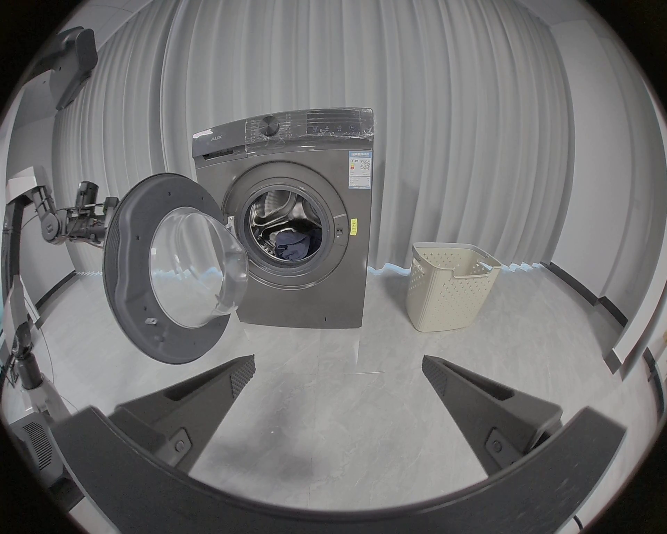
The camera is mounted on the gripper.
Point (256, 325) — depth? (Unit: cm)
Around 84.0 cm
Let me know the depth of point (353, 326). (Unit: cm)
Around 80.1 cm
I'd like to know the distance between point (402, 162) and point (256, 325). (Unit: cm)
Around 123.4 cm
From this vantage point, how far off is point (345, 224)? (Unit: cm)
Around 57.8 cm
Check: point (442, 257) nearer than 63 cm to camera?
No
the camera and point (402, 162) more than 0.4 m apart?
Yes
